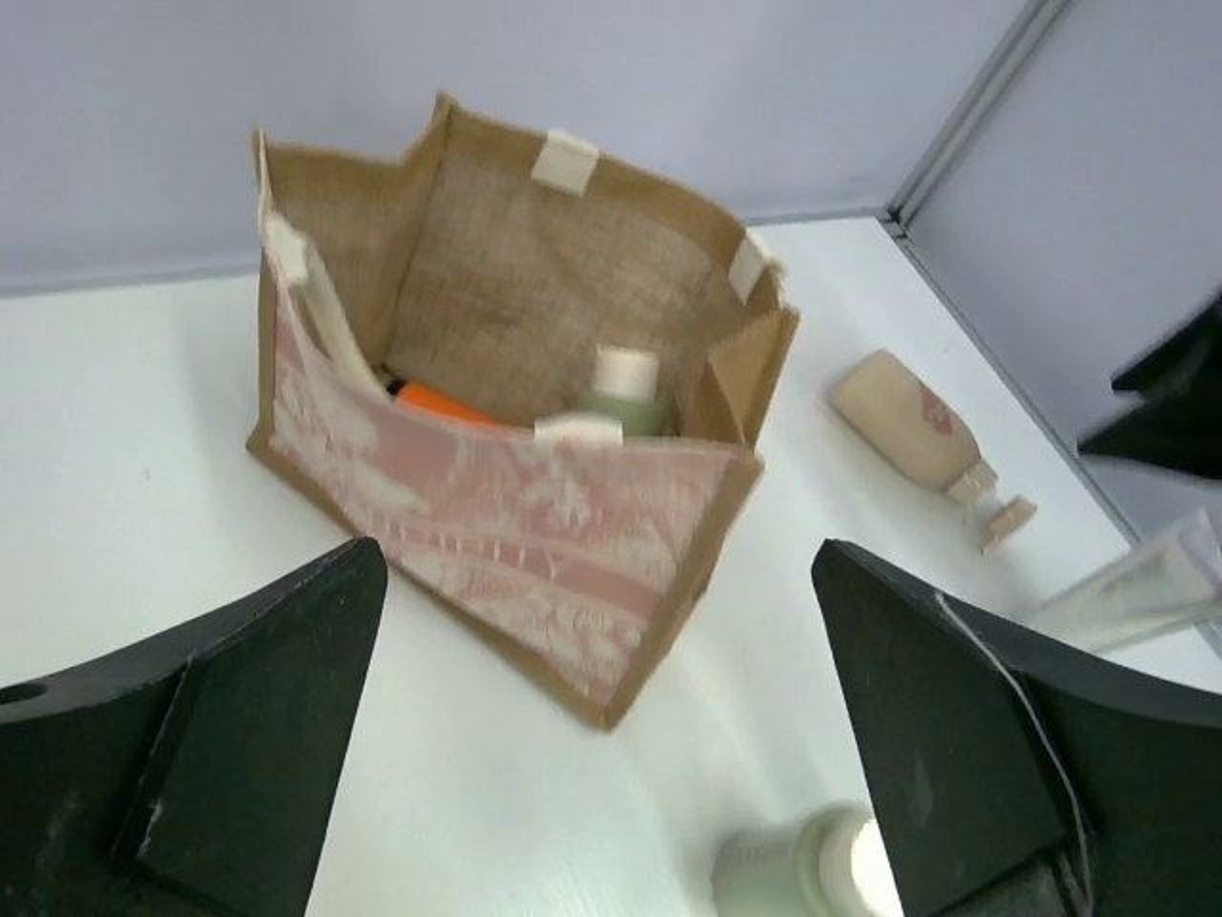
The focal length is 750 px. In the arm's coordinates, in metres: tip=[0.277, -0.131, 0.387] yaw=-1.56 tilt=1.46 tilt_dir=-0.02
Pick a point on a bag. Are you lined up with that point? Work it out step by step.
Bag: pixel (485, 256)
Where the gripper would land, going straight down: (452, 831)
Error right in the picture ≈ -0.031 m (measured parallel to the ground, though from here the point appears right of the landing spot)
Error up in the picture ≈ 0.340 m
Picture right, in the arm's axes = (cos(yaw), sin(yaw)) = (cos(-1.56), sin(-1.56)) = (0.011, -1.000)
Picture up, in the arm's axes = (-sin(yaw), cos(yaw)) = (1.000, 0.011)
Move = error right · picture right + error up · picture up = -0.031 · (0.011, -1.000) + 0.340 · (1.000, 0.011) = (0.340, 0.035) m
Target = tip + move = (0.277, -0.131) + (0.340, 0.035) = (0.617, -0.096) m
Length of the move = √(0.340² + 0.035²) = 0.342 m
Lined up (within 0.02 m)? 0.342 ≥ 0.02, so no
